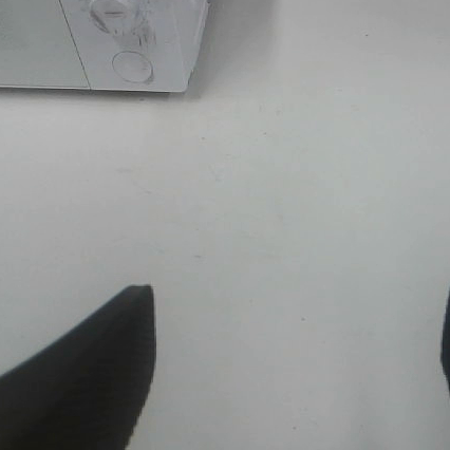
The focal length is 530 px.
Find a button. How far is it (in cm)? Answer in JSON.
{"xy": [132, 67], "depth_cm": 49.3}
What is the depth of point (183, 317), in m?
0.38
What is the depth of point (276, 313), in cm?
38.3
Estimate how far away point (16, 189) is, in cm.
45.4
